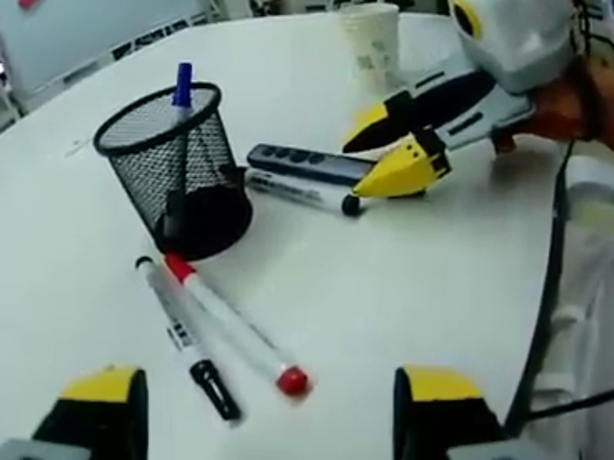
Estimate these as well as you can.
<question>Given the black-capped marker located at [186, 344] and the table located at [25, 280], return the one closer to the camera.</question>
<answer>The black-capped marker.</answer>
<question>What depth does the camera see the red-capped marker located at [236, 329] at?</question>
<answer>About 0.179 meters.</answer>
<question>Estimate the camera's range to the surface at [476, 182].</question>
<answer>About 0.249 meters.</answer>
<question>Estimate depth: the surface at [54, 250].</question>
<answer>About 0.274 meters.</answer>
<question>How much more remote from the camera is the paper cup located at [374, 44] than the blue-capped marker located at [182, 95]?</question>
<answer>About 0.126 meters.</answer>
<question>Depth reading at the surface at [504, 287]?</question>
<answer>About 0.182 meters.</answer>
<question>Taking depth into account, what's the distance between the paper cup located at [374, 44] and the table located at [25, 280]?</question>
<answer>About 0.433 meters.</answer>
